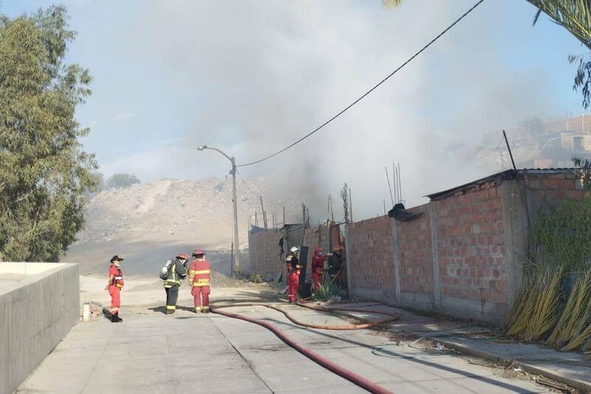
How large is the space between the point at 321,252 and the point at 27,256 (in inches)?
397

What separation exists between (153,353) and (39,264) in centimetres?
798

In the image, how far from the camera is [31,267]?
16312 mm

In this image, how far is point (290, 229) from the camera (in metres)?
27.3

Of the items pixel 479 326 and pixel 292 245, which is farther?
pixel 292 245

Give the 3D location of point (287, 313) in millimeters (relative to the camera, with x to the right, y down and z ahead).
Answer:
(-195, 2667, 14703)

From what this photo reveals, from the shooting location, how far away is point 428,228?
13.5 m

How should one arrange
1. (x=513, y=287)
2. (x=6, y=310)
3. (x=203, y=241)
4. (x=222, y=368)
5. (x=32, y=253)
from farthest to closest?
1. (x=203, y=241)
2. (x=32, y=253)
3. (x=513, y=287)
4. (x=222, y=368)
5. (x=6, y=310)

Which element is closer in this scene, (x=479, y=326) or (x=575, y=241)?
(x=575, y=241)

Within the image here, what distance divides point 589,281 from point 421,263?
5.31 meters

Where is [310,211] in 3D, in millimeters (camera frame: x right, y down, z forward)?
(1420, 1385, 59938)

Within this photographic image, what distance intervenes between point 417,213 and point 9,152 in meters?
13.8

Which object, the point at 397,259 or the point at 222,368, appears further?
the point at 397,259

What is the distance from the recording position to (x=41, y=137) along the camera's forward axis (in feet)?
70.8

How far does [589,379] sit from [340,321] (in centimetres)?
724

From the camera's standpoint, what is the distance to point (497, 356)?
8.12 meters

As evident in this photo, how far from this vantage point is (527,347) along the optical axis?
8.76 meters

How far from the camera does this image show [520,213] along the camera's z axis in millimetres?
10359

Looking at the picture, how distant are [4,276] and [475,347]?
1155 centimetres

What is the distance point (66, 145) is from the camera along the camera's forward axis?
2284cm

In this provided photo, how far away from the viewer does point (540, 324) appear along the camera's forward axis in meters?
9.25

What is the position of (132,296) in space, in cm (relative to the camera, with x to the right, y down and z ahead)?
(-627, 381, 2461)

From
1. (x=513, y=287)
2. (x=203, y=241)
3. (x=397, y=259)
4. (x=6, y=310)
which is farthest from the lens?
(x=203, y=241)
